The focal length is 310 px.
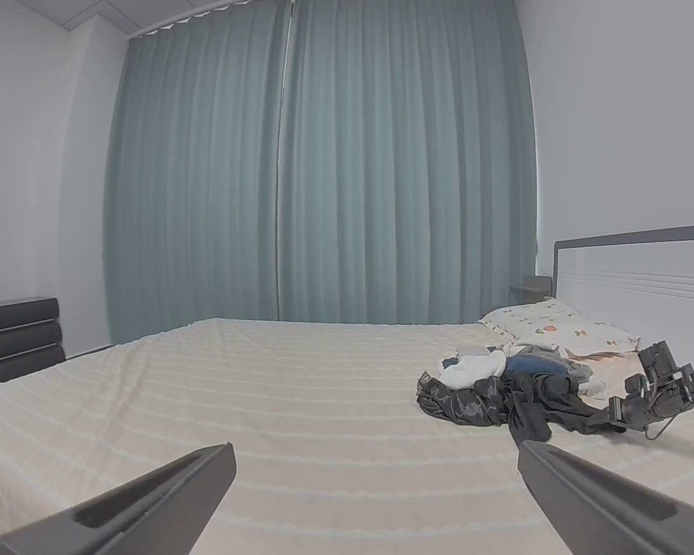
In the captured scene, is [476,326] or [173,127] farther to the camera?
[173,127]

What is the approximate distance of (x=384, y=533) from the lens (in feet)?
0.994

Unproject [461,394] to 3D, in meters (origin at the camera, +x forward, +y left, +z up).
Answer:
(0.612, -0.247, -0.254)

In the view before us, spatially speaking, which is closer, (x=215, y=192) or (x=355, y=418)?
(x=355, y=418)

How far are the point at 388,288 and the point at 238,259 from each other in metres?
1.045

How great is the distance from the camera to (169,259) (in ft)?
7.224

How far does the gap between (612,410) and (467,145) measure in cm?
183.4

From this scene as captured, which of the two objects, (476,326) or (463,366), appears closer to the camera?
(463,366)

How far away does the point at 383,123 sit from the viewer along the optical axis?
191.1cm

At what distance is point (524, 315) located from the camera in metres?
1.260

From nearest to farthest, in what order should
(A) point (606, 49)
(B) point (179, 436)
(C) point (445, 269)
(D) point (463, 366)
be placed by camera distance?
(B) point (179, 436) < (D) point (463, 366) < (A) point (606, 49) < (C) point (445, 269)

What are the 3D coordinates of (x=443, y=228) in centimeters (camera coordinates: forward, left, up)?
(188.8, -60.7, 31.8)

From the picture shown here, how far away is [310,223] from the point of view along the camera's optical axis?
2.020m

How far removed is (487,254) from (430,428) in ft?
5.222

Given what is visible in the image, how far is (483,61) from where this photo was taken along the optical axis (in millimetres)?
1779

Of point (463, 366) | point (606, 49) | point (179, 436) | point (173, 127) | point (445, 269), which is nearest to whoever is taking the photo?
point (179, 436)

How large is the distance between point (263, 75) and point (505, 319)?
7.396ft

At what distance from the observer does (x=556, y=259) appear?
1462 millimetres

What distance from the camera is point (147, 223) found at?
221.8 centimetres

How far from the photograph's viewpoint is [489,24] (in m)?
1.743

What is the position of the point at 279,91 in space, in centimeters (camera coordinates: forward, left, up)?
(200.2, 49.2, 131.2)

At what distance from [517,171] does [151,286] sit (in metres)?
2.801

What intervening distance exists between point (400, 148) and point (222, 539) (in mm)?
2041
